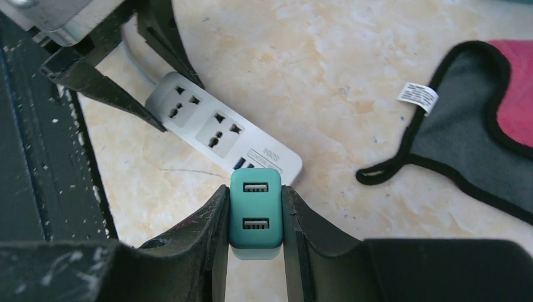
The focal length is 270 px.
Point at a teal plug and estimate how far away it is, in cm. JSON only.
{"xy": [256, 219], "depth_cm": 12.7}
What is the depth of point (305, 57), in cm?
28.2
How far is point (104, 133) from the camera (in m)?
0.290
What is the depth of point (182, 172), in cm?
27.4
